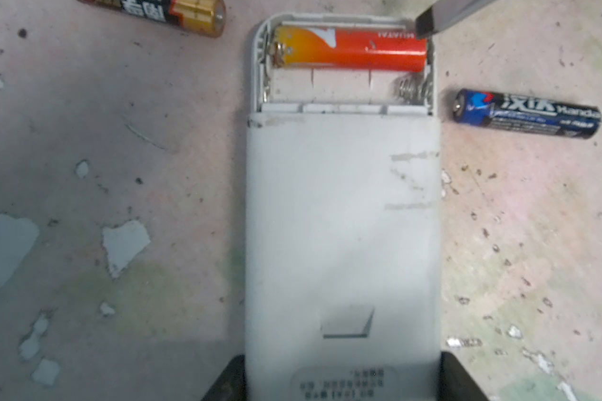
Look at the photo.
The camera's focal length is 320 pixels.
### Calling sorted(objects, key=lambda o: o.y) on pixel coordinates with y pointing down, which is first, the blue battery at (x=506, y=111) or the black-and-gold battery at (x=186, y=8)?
the black-and-gold battery

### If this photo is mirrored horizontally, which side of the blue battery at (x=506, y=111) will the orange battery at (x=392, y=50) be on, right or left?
right

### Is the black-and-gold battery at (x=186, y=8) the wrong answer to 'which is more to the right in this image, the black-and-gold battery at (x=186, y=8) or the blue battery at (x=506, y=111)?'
yes

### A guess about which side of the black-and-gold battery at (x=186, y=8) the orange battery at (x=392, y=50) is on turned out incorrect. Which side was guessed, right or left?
left

